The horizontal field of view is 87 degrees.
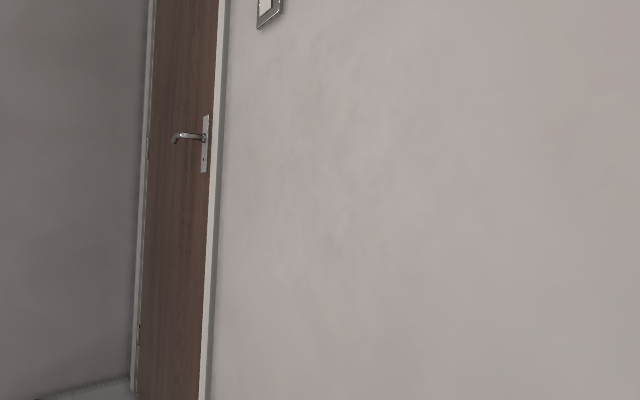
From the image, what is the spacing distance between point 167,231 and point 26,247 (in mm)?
671

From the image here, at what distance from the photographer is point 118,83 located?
1514 mm

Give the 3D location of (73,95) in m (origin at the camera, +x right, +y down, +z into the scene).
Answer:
(-1.029, -0.436, 1.417)

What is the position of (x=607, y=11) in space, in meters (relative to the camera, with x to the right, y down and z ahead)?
(0.202, -0.132, 0.238)

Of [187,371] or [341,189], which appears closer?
[341,189]

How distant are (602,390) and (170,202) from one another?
1.16 metres

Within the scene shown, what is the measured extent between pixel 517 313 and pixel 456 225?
8.8cm

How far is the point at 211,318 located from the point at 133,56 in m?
1.34

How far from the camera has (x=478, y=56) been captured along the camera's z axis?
311 mm

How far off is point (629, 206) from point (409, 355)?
0.24m

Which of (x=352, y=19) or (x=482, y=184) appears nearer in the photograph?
(x=482, y=184)

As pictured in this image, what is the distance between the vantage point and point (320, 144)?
495mm

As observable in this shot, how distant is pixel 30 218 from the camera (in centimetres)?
134.9

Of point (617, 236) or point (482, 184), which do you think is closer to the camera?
point (617, 236)

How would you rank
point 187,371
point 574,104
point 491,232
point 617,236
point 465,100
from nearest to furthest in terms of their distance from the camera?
point 617,236, point 574,104, point 491,232, point 465,100, point 187,371

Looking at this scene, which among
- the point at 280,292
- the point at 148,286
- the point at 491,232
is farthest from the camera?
the point at 148,286

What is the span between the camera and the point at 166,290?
1.14 m

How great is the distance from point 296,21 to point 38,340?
1625mm

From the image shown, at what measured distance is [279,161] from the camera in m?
0.58

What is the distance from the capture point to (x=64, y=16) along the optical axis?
138.9 cm

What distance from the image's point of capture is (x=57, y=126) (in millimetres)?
1389

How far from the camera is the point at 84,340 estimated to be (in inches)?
58.02

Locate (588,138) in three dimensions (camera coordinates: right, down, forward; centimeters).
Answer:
(19.3, -4.4, 24.4)
